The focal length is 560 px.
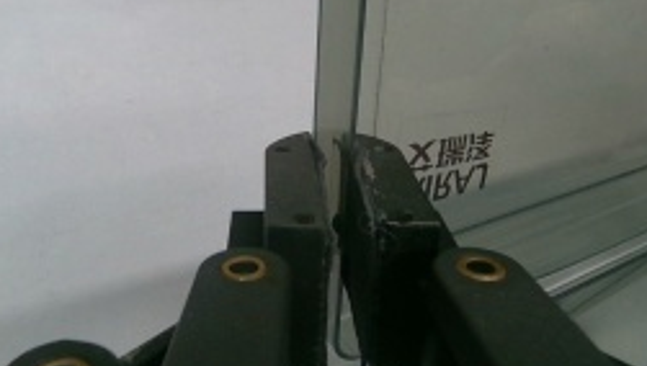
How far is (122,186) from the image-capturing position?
162 millimetres

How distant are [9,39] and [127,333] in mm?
114

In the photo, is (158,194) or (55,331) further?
(158,194)

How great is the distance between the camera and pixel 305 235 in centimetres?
7.9

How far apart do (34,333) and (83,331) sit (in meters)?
0.011

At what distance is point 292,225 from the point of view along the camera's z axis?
0.079 metres

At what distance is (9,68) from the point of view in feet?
0.568

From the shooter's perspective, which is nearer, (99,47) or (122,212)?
(122,212)

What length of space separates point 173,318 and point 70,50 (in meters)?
0.105

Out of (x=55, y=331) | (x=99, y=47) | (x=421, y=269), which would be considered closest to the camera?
(x=421, y=269)

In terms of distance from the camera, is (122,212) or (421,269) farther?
(122,212)

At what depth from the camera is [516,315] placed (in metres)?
0.067

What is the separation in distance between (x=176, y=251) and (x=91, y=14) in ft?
0.346

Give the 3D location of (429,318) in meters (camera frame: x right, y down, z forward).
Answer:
(0.014, 0.019, 0.079)

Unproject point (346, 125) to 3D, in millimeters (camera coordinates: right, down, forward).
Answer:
(4, -11, 104)

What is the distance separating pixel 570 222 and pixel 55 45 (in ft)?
0.608

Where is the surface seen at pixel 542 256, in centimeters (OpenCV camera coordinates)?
(7.0, 2.4, 18.7)

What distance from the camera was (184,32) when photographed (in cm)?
21.2

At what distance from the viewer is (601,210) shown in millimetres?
199

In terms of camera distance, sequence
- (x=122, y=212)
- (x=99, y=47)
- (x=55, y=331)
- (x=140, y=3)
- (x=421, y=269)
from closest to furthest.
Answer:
(x=421, y=269)
(x=55, y=331)
(x=122, y=212)
(x=99, y=47)
(x=140, y=3)

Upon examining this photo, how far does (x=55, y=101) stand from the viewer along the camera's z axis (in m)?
0.172

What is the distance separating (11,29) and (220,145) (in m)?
0.085

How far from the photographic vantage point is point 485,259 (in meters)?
0.078
